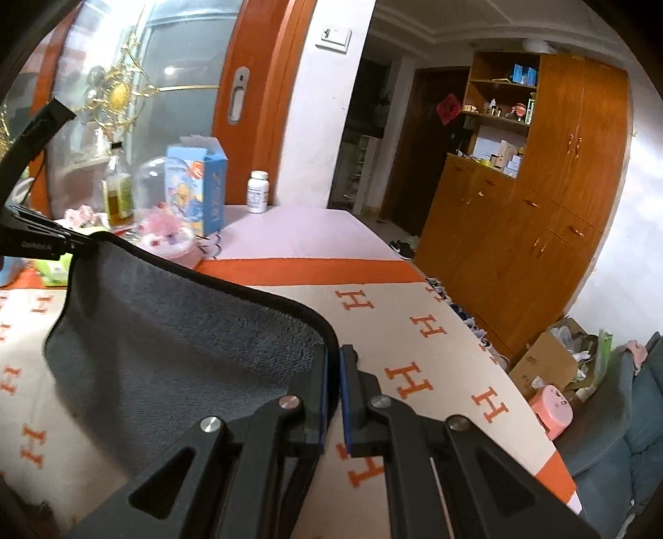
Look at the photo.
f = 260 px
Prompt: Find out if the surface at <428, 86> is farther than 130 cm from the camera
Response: Yes

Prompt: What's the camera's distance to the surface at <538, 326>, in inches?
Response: I'd say 45.1 in.

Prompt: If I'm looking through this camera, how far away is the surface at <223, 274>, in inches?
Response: Close to 14.2 in.

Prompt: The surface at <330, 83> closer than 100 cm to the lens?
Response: Yes

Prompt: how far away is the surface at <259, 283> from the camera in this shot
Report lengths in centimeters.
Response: It's about 36.2 cm away.

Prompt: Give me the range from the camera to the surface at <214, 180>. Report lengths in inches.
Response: Approximately 16.2 in.

